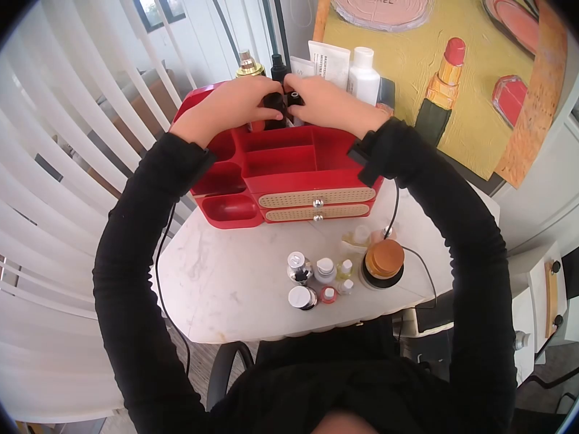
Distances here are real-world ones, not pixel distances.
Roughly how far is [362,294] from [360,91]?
1.146 ft

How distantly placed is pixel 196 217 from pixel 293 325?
0.336 metres

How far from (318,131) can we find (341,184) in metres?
0.095

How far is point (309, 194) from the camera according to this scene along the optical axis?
14.24 inches

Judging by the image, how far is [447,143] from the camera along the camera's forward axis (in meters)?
0.621

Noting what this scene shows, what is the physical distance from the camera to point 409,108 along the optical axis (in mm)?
644

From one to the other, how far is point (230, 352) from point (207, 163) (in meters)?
0.448

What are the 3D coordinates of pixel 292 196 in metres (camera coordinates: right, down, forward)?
(0.006, -0.034, 0.367)

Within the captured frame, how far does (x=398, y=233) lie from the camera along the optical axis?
1.434ft

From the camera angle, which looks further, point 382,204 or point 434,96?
point 434,96

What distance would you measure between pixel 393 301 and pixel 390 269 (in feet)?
0.419

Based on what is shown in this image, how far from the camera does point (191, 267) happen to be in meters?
0.460

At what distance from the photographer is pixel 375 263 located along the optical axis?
0.319 metres

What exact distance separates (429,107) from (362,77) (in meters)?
0.539

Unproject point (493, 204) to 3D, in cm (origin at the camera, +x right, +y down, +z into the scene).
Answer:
(57.8, -4.6, 42.6)

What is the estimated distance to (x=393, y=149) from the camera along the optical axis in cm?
21.1

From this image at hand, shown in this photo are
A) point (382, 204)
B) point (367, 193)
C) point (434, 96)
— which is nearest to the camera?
point (367, 193)

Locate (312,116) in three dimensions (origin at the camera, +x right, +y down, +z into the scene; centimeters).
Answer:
(2.8, -12.7, 25.8)

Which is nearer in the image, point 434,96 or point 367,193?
point 367,193

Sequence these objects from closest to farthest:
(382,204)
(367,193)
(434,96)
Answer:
(367,193) < (382,204) < (434,96)

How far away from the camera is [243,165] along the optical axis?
332 millimetres

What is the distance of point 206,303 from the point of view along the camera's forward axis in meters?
0.418
